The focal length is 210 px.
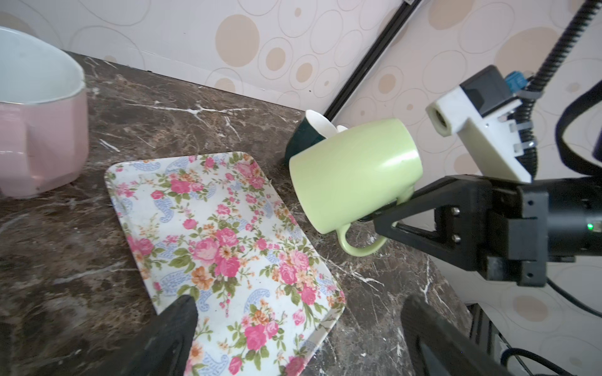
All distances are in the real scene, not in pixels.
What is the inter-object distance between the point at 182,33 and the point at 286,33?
0.240 metres

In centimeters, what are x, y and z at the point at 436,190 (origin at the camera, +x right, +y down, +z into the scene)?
(12.6, 0.2, 19.3)

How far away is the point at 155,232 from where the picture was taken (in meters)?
0.239

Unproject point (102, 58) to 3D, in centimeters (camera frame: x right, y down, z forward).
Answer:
(-35.6, -21.9, 38.1)

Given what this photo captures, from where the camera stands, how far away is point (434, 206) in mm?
176

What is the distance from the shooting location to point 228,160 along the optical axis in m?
0.368

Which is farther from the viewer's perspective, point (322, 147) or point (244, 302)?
point (244, 302)

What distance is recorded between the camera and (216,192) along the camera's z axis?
0.318 metres

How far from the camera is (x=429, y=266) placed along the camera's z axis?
553 mm

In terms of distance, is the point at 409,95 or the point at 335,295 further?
the point at 409,95

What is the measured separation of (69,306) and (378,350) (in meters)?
0.365

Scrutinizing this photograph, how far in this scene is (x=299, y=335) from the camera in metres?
0.261

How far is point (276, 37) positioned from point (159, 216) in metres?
0.481

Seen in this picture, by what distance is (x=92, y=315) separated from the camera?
178mm

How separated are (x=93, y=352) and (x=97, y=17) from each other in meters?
0.457

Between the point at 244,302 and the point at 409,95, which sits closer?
the point at 244,302

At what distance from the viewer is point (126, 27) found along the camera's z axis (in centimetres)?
37.2
